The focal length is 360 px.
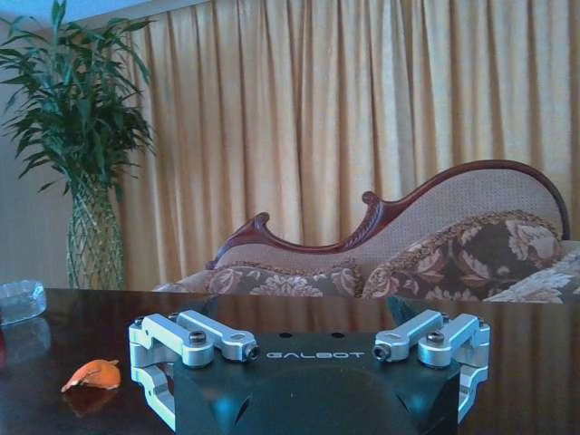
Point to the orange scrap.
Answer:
(91,375)

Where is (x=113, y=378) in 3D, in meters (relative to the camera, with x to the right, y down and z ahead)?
(-0.171, 0.158, 0.349)

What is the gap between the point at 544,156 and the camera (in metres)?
1.951

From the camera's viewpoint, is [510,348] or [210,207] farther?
[210,207]

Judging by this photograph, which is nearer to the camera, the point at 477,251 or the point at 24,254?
the point at 477,251

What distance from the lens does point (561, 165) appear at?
190.9 centimetres

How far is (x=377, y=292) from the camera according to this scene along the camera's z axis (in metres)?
1.427

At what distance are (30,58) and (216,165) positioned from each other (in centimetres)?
119.3

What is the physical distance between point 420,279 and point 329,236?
98.1 centimetres

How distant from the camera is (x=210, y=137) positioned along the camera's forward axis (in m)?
2.502

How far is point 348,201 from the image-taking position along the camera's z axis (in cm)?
228.5

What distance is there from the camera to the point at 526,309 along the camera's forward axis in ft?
1.532

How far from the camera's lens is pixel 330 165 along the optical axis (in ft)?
7.479

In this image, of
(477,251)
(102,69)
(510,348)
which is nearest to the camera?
(510,348)

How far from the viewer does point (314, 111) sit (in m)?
2.306

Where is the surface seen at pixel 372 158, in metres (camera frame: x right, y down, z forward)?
(0.535, -0.378, 2.180)

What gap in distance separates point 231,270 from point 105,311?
106.9cm

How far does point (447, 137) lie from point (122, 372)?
213.7 cm
